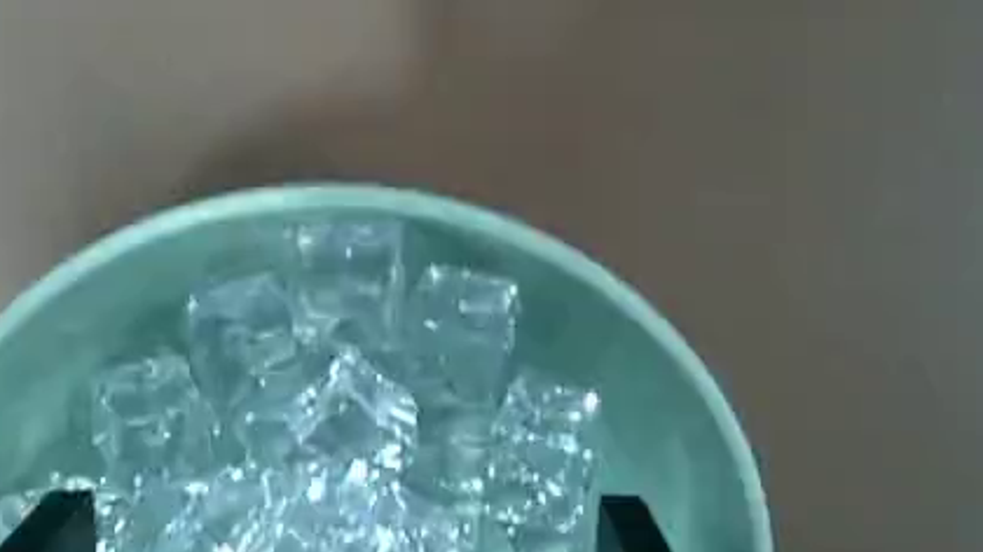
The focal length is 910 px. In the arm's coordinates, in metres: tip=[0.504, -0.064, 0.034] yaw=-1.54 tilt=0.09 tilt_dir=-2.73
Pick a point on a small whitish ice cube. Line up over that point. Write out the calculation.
Small whitish ice cube: pixel (459, 309)
Spot straight below the gripper: (353, 478)
Gap right in the picture ≈ 0.019 m
Gap up in the picture ≈ 0.033 m
Picture right, in the arm's axes = (cos(yaw), sin(yaw)) = (cos(-1.54), sin(-1.54)) = (0.031, -1.000)
Picture up, in the arm's axes = (-sin(yaw), cos(yaw)) = (1.000, 0.031)
Move = gap right × picture right + gap up × picture up = 0.019 × (0.031, -1.000) + 0.033 × (1.000, 0.031) = (0.034, -0.018) m
Goal = tip + move = (0.504, -0.064) + (0.034, -0.018) = (0.538, -0.082) m
Distance to move = √(0.034² + (-0.018)²) = 0.038 m
Lined up before the move (within 0.02 m)? 0.038 ≥ 0.02, so no
